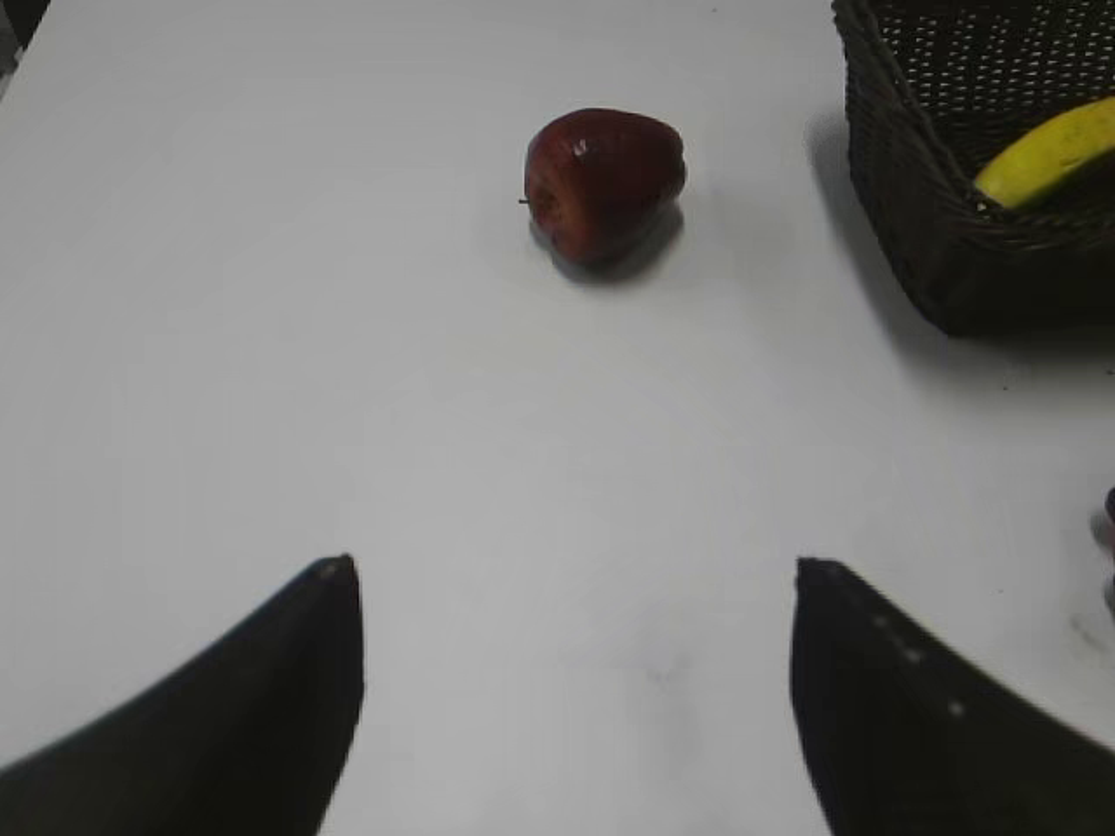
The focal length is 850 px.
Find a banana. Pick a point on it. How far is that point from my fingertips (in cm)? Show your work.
Where the fingertips would meet: at (577, 624), depth ≈ 12.0 cm
Banana: at (1049, 155), depth ≈ 42.8 cm
Forward = object depth − fingertip depth = 42.8 − 12.0 = 30.8 cm
Right of the fingertips ≈ 24.0 cm
Down from the fingertips ≈ -15.0 cm
Straight-line distance = √(forward² + right² + down²) = √(30.8² + 24.0² + (-15.0)²) = 41.8 cm
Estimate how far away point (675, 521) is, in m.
0.375
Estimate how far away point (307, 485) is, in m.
0.385
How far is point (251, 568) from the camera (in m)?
0.363
